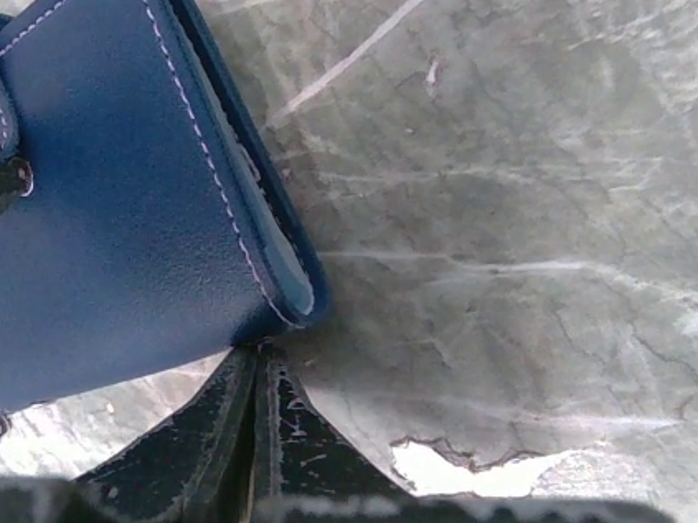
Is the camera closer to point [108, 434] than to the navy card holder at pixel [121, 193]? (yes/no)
no
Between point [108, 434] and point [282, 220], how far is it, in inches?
about 3.6 in
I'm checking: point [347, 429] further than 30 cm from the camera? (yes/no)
no
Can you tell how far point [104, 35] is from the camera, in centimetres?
about 12.7 cm
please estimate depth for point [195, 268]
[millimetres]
about 132 mm
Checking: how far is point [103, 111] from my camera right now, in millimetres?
about 131 mm
